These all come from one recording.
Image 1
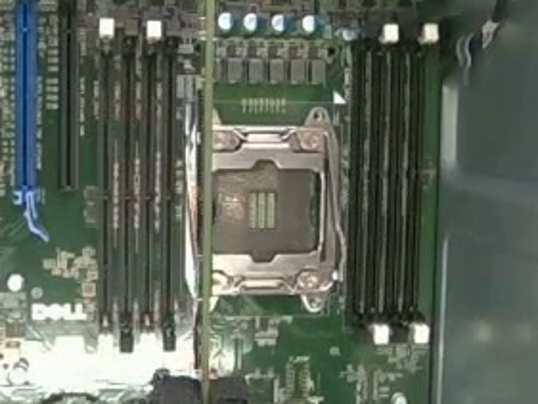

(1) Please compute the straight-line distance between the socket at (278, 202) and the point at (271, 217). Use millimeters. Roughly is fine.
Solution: 9
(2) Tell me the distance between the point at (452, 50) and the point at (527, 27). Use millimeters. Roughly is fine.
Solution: 67
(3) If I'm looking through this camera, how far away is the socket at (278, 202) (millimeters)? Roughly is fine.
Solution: 379
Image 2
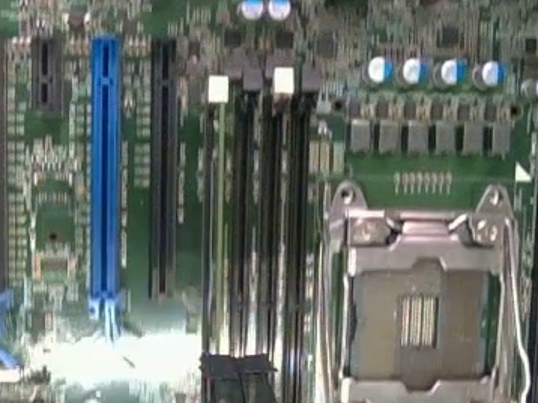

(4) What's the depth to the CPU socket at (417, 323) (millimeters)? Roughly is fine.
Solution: 230
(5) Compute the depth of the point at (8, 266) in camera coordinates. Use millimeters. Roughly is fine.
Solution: 208
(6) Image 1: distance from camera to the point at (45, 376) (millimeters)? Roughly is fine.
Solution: 366
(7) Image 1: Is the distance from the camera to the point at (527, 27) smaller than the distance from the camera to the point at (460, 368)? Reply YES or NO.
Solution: YES
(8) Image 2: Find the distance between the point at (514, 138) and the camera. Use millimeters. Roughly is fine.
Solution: 230
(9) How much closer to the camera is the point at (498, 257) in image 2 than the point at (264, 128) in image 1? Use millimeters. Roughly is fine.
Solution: 149
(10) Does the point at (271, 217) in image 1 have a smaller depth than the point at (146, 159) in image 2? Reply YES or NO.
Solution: NO
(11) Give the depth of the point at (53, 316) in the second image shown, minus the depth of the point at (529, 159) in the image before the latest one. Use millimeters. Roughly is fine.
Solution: -108
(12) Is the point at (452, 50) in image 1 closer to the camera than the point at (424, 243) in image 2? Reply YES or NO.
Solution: NO
